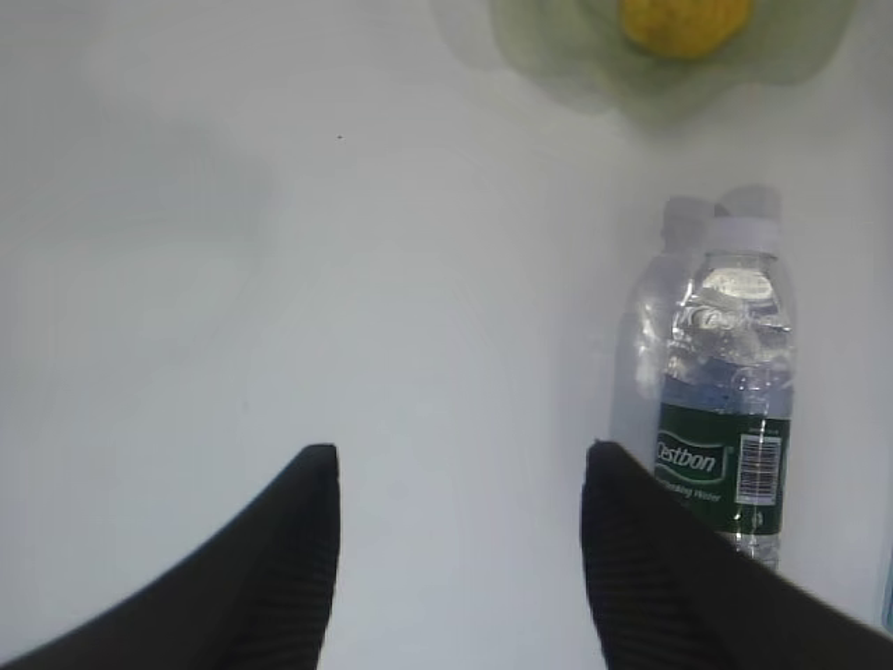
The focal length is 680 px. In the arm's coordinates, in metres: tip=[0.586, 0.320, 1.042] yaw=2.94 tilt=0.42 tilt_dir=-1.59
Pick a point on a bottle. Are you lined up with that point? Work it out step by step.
Bottle: pixel (727, 401)
Where the gripper would land: (491, 390)
Offset right in the picture ≈ 0.109 m
Offset up in the picture ≈ 0.001 m
Picture right, in the arm's axes = (cos(yaw), sin(yaw)) = (cos(2.94), sin(2.94)) = (-0.980, 0.200)
Picture up, in the arm's axes = (-sin(yaw), cos(yaw)) = (-0.200, -0.980)
Move = offset right × picture right + offset up × picture up = 0.109 × (-0.980, 0.200) + 0.001 × (-0.200, -0.980) = (-0.107, 0.021) m
Target = tip + move = (0.586, 0.320) + (-0.107, 0.021) = (0.479, 0.341) m
Length of the move = √((-0.107)² + 0.021²) = 0.109 m
Lined up (within 0.02 m)? 0.109 ≥ 0.02, so no
